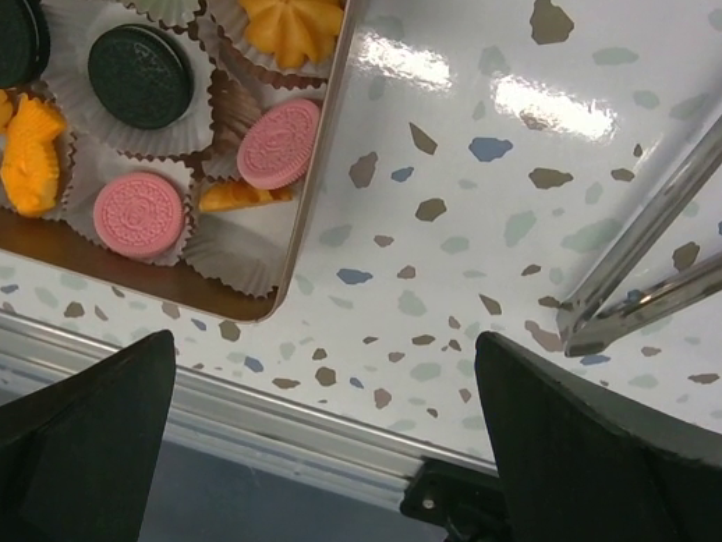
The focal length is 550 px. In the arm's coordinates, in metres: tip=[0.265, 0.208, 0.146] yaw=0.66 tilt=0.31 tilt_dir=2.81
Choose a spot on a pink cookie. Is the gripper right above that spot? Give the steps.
Pink cookie: pixel (279, 145)
Where the gripper would land: (377, 147)
Gap right in the image ≈ -0.040 m
Gap up in the image ≈ 0.011 m
Image right, in the arm's axes = (cos(yaw), sin(yaw)) = (cos(0.66), sin(0.66)) = (0.790, 0.613)
Image up, in the arm's axes = (-sin(yaw), cos(yaw)) = (-0.613, 0.790)
Move = gap right × image right + gap up × image up = -0.040 × (0.790, 0.613) + 0.011 × (-0.613, 0.790) = (-0.038, -0.016) m
New position = tip + move = (0.265, 0.208) + (-0.038, -0.016) = (0.227, 0.192) m
Distance to move = √((-0.038)² + (-0.016)²) = 0.041 m
Lined up (within 0.02 m)? 0.041 ≥ 0.02, so no
